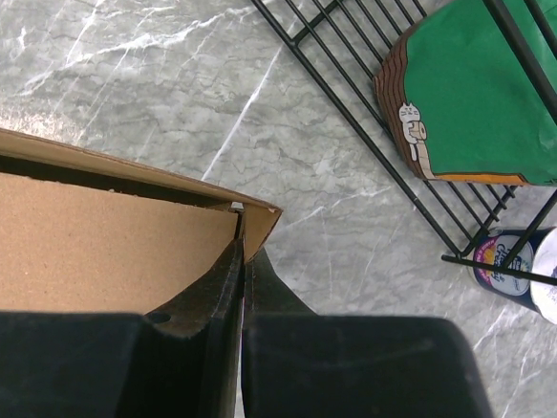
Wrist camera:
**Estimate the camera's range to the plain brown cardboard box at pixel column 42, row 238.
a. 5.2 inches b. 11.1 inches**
a

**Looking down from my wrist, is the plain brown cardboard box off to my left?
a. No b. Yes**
b

